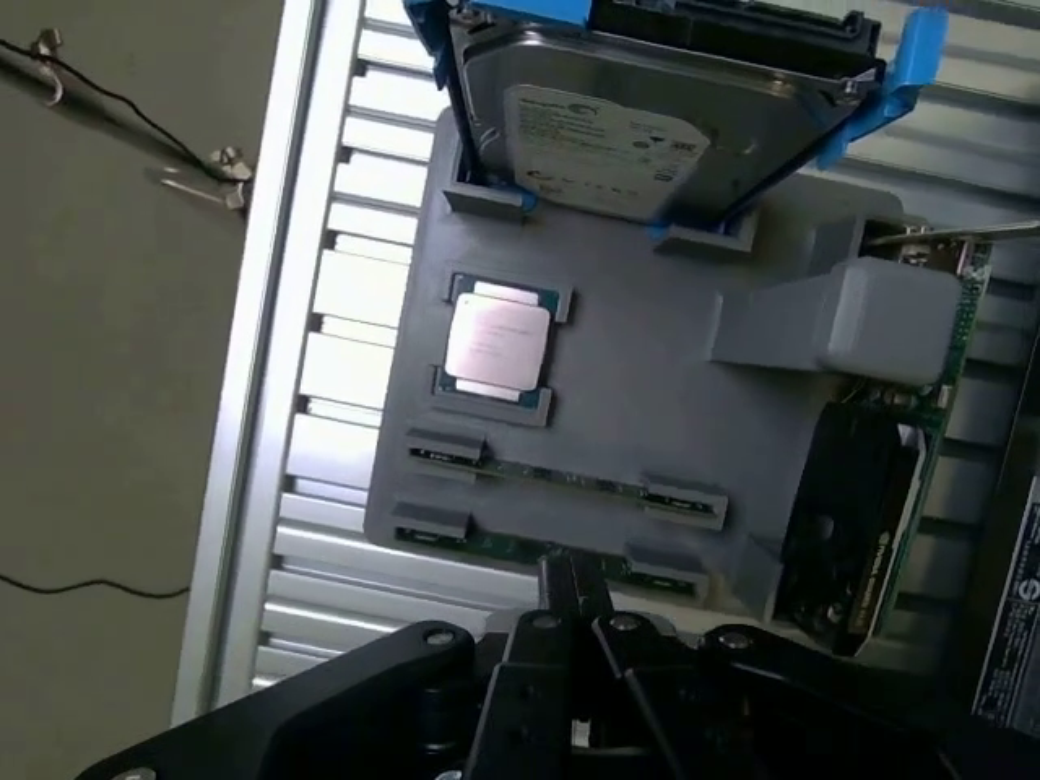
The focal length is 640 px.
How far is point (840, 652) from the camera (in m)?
0.238
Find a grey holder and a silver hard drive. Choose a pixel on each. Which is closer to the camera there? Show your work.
Grey holder: at (650, 390), depth ≈ 29.7 cm
Silver hard drive: at (650, 138), depth ≈ 18.7 cm
Compare the depths: 18.7 < 29.7
Answer: silver hard drive
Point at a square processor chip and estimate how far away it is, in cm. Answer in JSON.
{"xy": [496, 340], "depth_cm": 28.3}
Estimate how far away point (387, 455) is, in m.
0.303
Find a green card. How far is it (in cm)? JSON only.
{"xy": [868, 520], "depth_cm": 23.1}
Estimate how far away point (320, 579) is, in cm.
31.5
